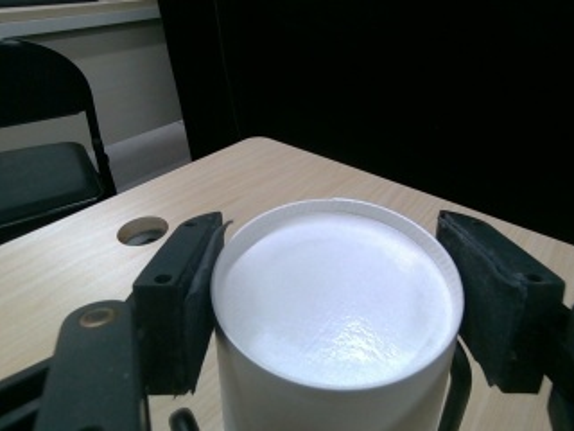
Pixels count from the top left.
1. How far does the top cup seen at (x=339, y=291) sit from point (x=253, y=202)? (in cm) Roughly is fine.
Estimated: 36 centimeters.
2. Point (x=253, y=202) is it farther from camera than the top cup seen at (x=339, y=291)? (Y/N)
Y
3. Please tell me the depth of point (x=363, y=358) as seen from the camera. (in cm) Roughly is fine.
Approximately 8 centimeters.
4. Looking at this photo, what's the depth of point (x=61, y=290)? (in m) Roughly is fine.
I'd estimate 0.33 meters.
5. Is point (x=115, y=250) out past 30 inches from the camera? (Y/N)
N
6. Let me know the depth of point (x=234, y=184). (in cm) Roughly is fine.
Roughly 47 centimeters.
